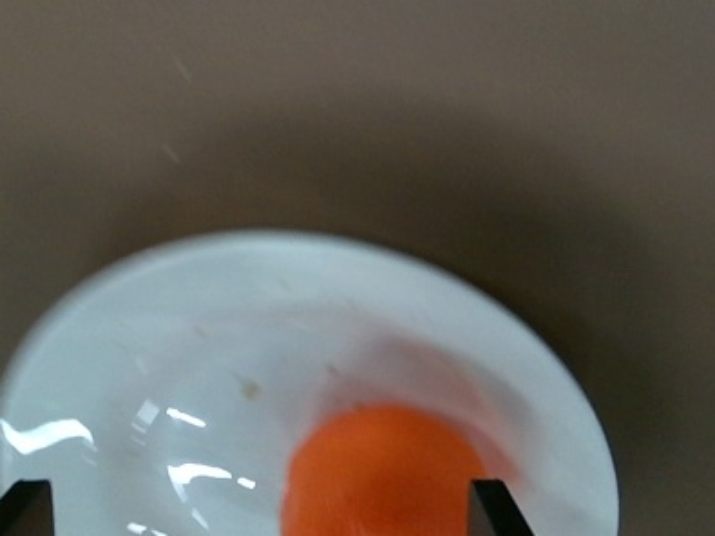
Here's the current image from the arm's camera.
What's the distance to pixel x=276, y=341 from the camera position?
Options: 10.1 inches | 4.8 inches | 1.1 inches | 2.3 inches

10.1 inches

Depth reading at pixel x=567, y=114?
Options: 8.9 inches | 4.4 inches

8.9 inches

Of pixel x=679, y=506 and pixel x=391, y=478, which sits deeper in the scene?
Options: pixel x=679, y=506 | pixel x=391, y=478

pixel x=679, y=506

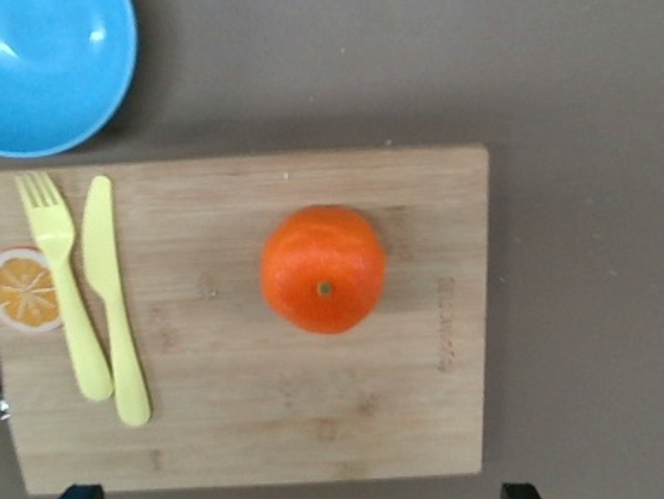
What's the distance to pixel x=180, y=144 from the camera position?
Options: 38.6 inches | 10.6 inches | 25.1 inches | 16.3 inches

16.3 inches

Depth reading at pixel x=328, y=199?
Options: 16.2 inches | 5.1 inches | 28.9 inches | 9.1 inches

16.2 inches

